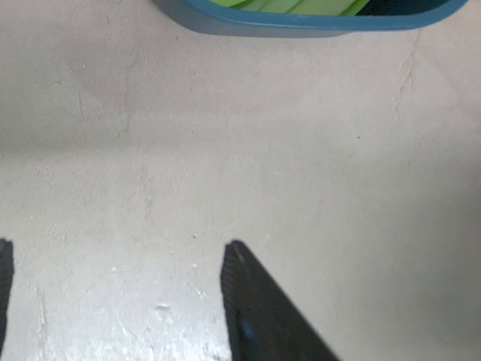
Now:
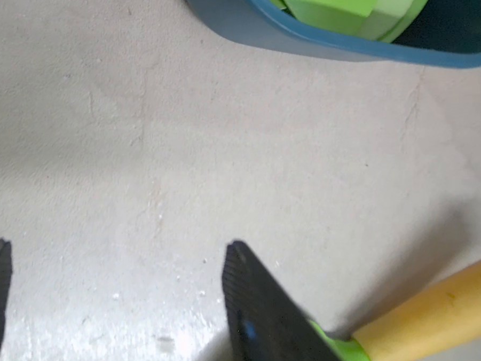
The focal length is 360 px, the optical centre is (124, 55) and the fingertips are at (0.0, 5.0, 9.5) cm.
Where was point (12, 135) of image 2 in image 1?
[15, 136]
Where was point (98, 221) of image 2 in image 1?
[93, 205]
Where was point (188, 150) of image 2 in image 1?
[171, 136]
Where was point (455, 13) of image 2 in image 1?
out of view
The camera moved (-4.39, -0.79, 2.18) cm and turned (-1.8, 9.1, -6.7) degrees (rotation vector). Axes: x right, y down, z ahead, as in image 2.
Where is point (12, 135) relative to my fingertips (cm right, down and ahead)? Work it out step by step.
Match in image 1: (15, 136)
Lens distortion: small
Without the rotation = (15, 136) rotated by (1.8, -9.1, 6.7) degrees = (-59, 112)
Disparity in x = -59 - 12 = -71 px
Pixels from centre = -59 - 124 = -183 px
Depth = (focal length * move right - pixels from centre * move ahead) / disparity = (360 * (-4.39) - (-183) * 2.18) / (-71) = (-1580.4 - (-398.94)) / (-71) = -1181.46 / (-71) = 16.6 cm
Right of the camera: about -5.1 cm
Down from the camera: about 3.5 cm
Offset = (right, down, depth) - fingertips = (-5.1, 3.5, 16.6) - (0.0, 5.0, 9.5) = (-5.1, -1.5, 7.1) cm
Between the fingers? no
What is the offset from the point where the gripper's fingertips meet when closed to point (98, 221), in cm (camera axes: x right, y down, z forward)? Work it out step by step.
Match in image 1: (93, 205)
Lens distortion: small
Without the rotation = (93, 205) rotated by (1.8, -9.1, 6.7) degrees = (18, 188)
Disparity in x = 18 - 98 = -80 px
Pixels from centre = 18 - 124 = -106 px
Depth = (focal length * move right - pixels from centre * move ahead) / disparity = (360 * (-4.39) - (-106) * 2.18) / (-80) = (-1580.4 - (-231.08)) / (-80) = -1349.32 / (-80) = 16.9 cm
Right of the camera: about -1.2 cm
Down from the camera: about 7.3 cm
Offset = (right, down, depth) - fingertips = (-1.2, 7.3, 16.9) - (0.0, 5.0, 9.5) = (-1.2, 2.3, 7.4) cm
Between the fingers? no
